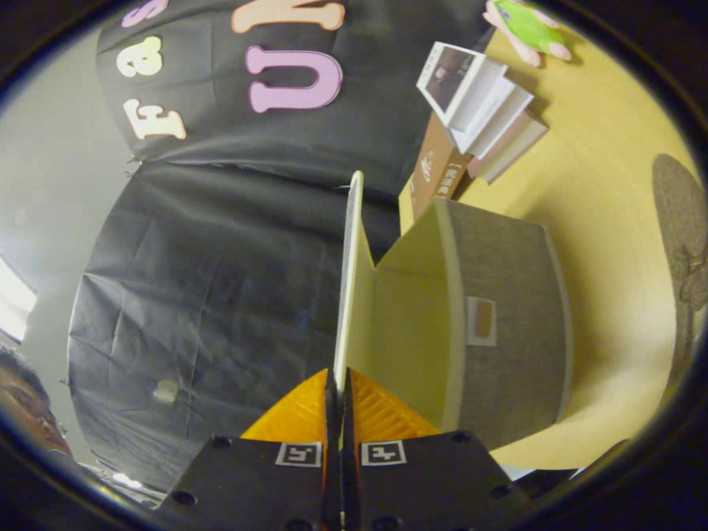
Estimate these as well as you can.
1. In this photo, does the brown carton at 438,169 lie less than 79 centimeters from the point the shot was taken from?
Yes.
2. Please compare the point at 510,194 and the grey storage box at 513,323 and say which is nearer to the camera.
The grey storage box at 513,323.
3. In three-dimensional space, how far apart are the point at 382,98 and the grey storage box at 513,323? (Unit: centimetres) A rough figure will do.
80 centimeters.
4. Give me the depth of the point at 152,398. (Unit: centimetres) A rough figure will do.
59 centimeters.
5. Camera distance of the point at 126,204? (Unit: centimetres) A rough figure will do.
83 centimeters.
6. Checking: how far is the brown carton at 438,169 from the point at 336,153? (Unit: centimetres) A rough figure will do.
56 centimeters.
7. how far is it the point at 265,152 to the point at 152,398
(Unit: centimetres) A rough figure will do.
117 centimeters.
